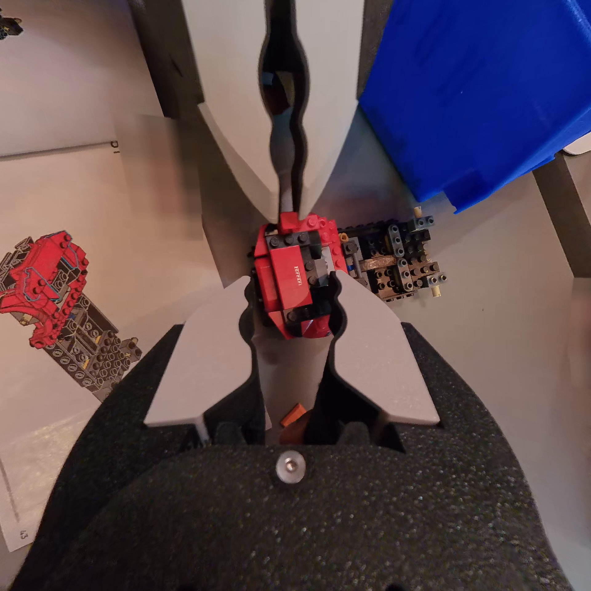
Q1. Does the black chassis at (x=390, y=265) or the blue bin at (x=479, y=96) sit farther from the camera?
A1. The black chassis

